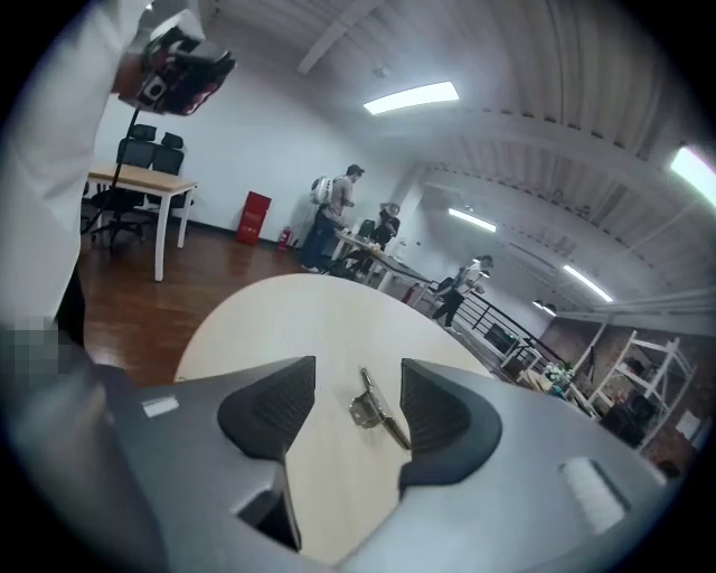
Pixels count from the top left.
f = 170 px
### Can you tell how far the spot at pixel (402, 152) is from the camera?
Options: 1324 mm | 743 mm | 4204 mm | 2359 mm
2359 mm

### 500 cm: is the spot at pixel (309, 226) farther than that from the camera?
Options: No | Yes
No

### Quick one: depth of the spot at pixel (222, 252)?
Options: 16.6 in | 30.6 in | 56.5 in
56.5 in

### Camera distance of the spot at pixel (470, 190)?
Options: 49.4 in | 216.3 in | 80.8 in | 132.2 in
80.8 in

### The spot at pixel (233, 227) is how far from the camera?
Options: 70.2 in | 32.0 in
70.2 in

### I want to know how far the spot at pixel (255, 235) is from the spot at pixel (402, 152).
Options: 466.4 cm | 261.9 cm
261.9 cm

